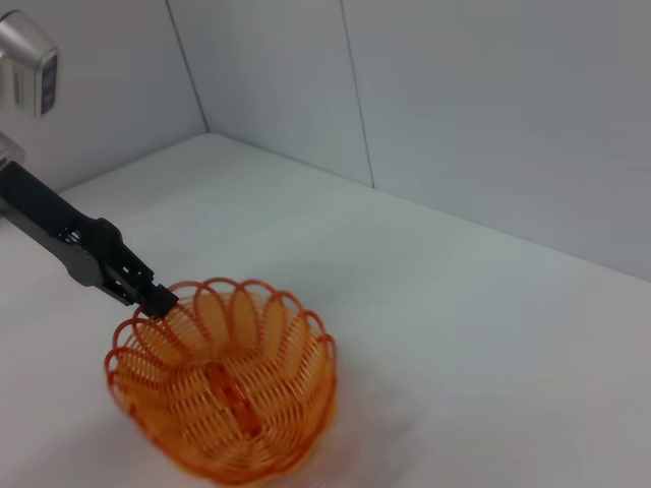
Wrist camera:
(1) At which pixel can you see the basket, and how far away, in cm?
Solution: 224,397, 41.3 cm
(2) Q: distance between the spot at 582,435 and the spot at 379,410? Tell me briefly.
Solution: roughly 11.9 cm
